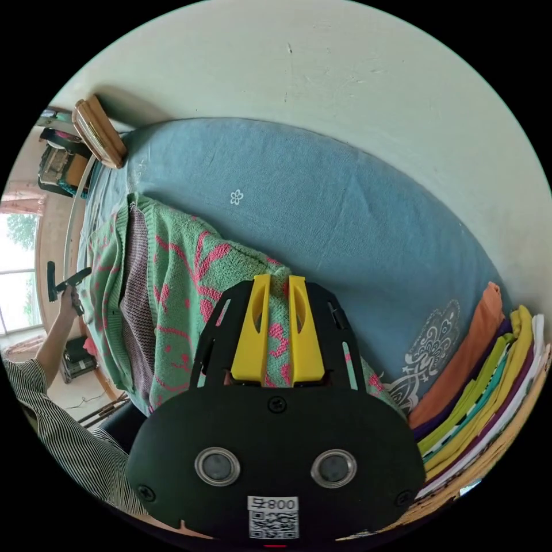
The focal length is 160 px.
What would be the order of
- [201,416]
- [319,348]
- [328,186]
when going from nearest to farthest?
[201,416], [319,348], [328,186]

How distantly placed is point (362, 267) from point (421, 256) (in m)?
0.093

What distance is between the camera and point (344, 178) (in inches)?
6.90

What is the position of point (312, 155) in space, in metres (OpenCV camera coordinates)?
(0.048, -0.170, 0.179)

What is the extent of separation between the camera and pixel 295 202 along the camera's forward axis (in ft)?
0.644

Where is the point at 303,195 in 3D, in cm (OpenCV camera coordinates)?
(3.4, -11.0, 19.2)

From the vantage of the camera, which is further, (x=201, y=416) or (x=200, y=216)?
(x=200, y=216)

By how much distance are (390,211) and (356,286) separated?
110 millimetres

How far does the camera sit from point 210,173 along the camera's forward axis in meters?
0.218

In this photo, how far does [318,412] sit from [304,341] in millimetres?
34

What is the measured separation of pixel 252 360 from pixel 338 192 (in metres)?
0.207

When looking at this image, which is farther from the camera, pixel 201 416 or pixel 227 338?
pixel 227 338

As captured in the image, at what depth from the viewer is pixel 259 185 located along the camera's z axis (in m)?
0.203

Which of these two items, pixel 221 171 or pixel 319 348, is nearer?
pixel 319 348

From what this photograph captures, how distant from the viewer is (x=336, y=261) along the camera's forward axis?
0.645 ft

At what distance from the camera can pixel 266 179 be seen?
0.654ft

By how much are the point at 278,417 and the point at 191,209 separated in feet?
0.974

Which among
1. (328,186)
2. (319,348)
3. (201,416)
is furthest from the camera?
(328,186)

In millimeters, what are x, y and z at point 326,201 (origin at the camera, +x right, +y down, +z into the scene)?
(62, -100, 187)

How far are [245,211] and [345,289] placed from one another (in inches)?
6.89

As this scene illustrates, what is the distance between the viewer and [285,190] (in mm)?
196

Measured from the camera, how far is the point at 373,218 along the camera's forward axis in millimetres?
176

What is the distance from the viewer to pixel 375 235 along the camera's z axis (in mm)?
179
